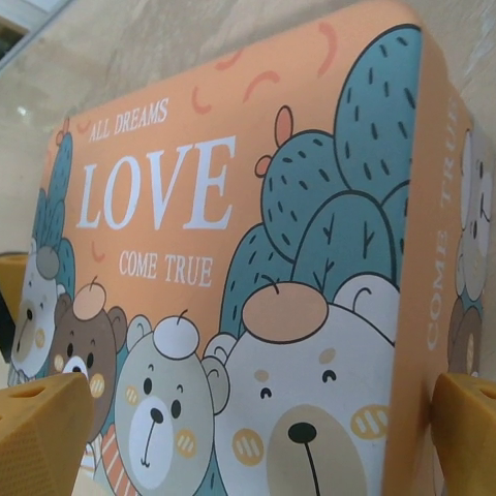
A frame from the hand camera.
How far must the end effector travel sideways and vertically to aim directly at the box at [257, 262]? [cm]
0.1 cm to the left and 2.7 cm up

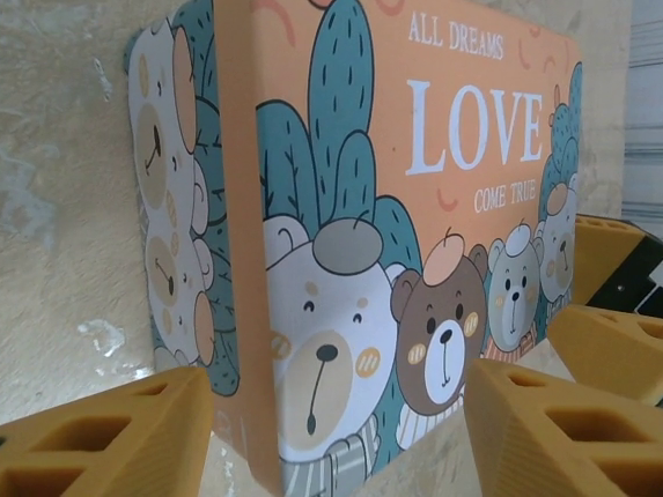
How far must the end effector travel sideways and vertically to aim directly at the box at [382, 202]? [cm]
1.2 cm to the right and 2.6 cm up

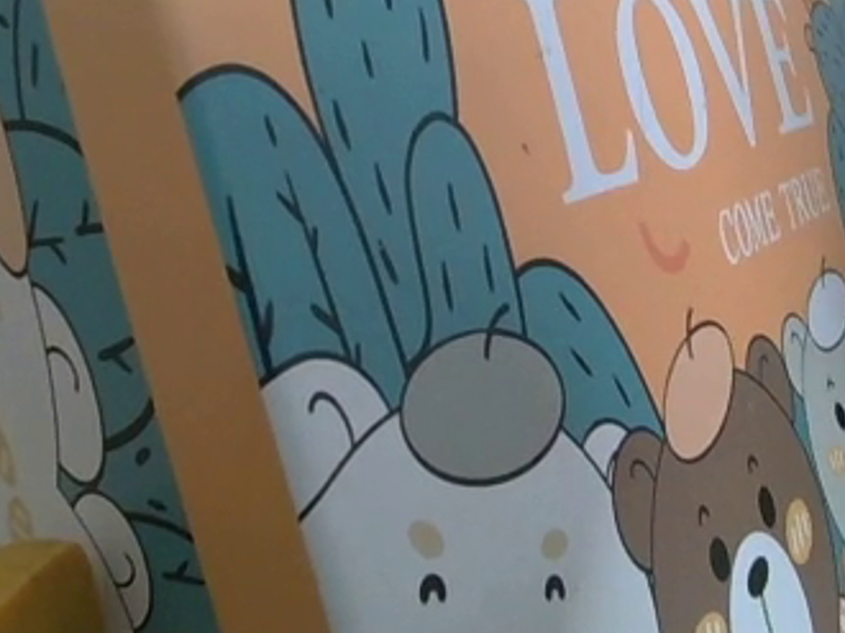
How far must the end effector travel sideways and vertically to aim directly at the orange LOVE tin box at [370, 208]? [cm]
0.9 cm to the left and 3.6 cm up

